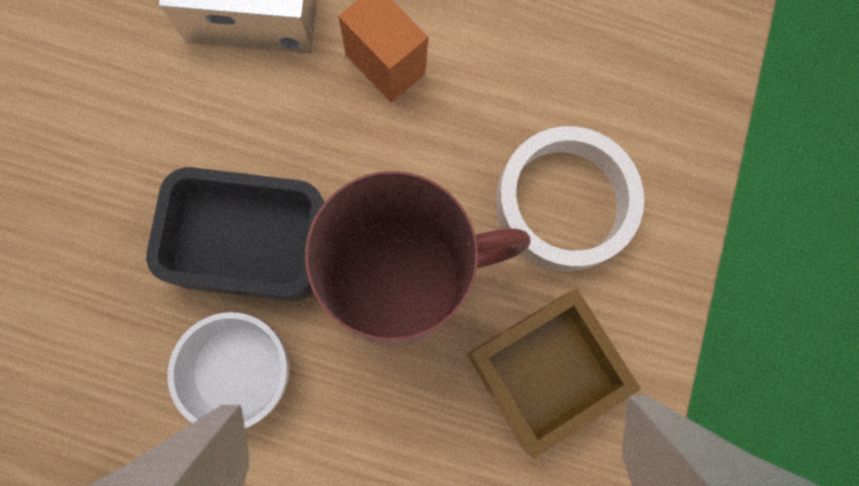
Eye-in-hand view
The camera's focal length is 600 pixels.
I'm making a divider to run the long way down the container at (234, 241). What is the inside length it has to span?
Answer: 88mm
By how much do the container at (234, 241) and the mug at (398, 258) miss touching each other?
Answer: 7mm
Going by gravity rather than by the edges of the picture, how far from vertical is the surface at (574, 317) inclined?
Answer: 2 deg
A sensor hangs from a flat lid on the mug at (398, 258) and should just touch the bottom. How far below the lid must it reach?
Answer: 105mm
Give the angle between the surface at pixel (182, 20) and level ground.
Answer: 90 deg
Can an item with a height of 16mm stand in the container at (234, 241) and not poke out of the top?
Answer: yes
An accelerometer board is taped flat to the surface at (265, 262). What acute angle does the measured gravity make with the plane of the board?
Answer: 90 deg
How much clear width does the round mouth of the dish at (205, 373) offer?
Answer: 63mm
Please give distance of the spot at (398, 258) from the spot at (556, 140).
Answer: 133mm
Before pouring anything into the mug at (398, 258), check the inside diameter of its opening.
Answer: 82mm
